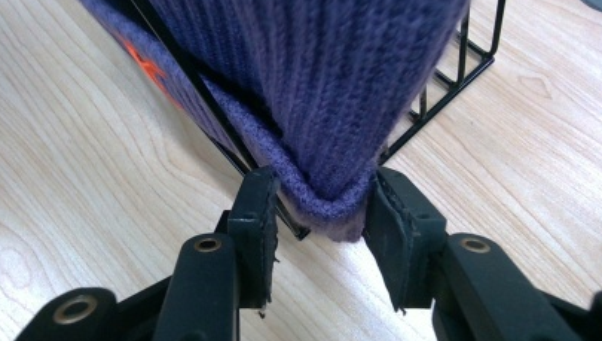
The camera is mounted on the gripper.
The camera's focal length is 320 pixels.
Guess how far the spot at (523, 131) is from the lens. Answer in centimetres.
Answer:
18.4 cm from the camera.
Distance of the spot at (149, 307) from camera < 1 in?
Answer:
nope
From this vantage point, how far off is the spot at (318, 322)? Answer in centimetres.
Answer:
It's roughly 15.5 cm from the lens.
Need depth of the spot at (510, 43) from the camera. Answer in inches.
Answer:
8.0 in or so.
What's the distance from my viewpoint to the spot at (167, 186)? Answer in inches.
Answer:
Approximately 6.9 in.
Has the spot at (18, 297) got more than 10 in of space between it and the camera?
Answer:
nope
